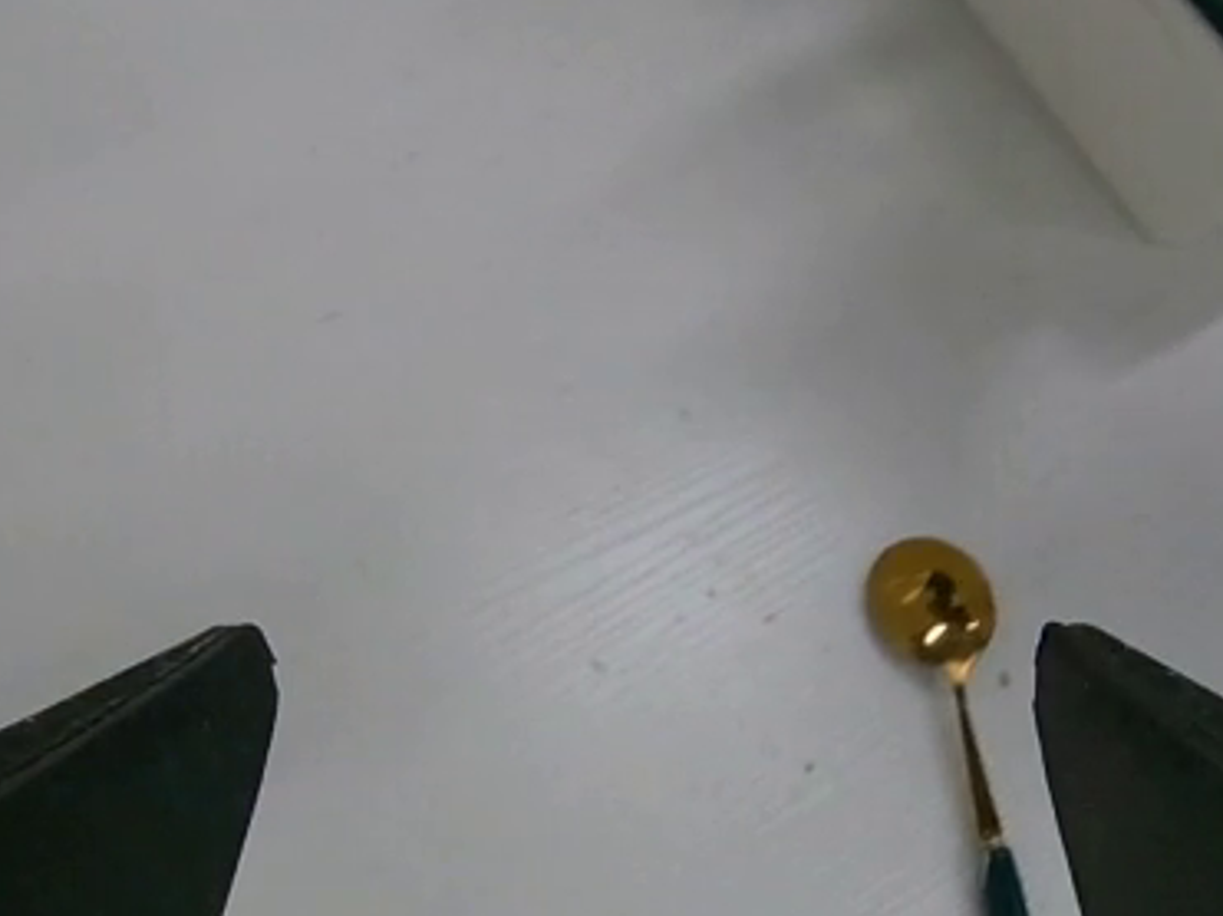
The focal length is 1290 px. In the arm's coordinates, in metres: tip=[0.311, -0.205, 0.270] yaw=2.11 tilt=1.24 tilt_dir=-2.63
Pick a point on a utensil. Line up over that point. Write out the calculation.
Utensil: pixel (931, 594)
Spot straight below the gripper: (598, 854)
Offset right in the picture ≈ 0.106 m
Offset up in the picture ≈ 0.082 m
Picture right, in the arm's axes = (cos(yaw), sin(yaw)) = (cos(2.11), sin(2.11)) = (-0.513, 0.858)
Picture up, in the arm's axes = (-sin(yaw), cos(yaw)) = (-0.858, -0.513)
Move = offset right · picture right + offset up · picture up = 0.106 · (-0.513, 0.858) + 0.082 · (-0.858, -0.513) = (-0.125, 0.049) m
New position = tip + move = (0.311, -0.205) + (-0.125, 0.049) = (0.186, -0.156) m
Distance to move = √((-0.125)² + 0.049²) = 0.134 m
Lined up already (within 0.02 m)? 0.134 ≥ 0.02, so no
